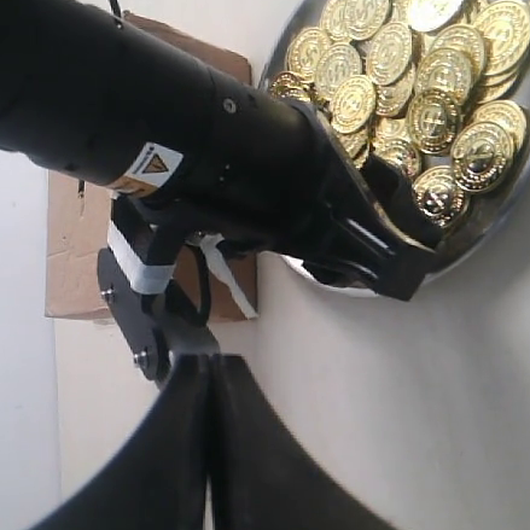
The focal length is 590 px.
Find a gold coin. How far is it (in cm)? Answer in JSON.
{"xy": [484, 149], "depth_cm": 28.0}
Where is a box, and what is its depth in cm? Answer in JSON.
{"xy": [80, 207], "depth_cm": 42.0}
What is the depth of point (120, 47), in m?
0.18
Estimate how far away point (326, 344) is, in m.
0.36
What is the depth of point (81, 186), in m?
0.42
